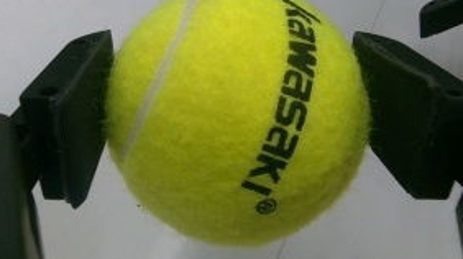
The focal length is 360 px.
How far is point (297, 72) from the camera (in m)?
0.078
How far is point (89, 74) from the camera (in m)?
0.088
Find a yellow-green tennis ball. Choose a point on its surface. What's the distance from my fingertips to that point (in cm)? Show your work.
Where the fingertips would meet: at (223, 71), depth ~ 10.8 cm
Yellow-green tennis ball: at (238, 99), depth ~ 7.4 cm
Ahead = object depth - fingertip depth = 7.4 - 10.8 = -3.4 cm
Right of the fingertips ~ 0.2 cm
Down from the fingertips ~ 0.7 cm
Total distance = sqrt(ahead**2 + right**2 + down**2) = sqrt((-3.4)**2 + 0.2**2 + 0.7**2) = 3.5 cm
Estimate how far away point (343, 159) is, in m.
0.082
